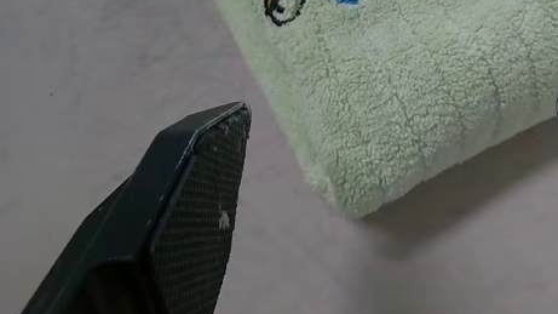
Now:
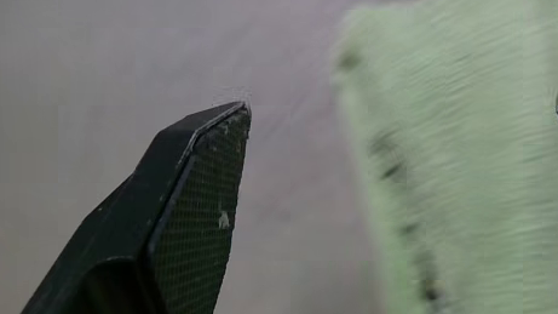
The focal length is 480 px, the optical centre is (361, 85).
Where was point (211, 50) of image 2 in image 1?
out of view
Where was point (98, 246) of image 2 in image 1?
on the gripper
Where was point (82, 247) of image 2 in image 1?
on the gripper
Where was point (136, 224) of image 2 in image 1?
on the gripper
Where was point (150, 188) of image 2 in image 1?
on the gripper
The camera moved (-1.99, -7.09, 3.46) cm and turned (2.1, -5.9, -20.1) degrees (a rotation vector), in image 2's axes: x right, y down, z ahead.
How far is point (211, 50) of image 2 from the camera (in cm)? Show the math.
Match in image 1: out of view, so can't triangulate
Depth by eye ~ 17.8 cm
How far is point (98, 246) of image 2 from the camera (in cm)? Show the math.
Match in image 1: it moves with the camera, so can't triangulate
Depth by eye ~ 5.9 cm
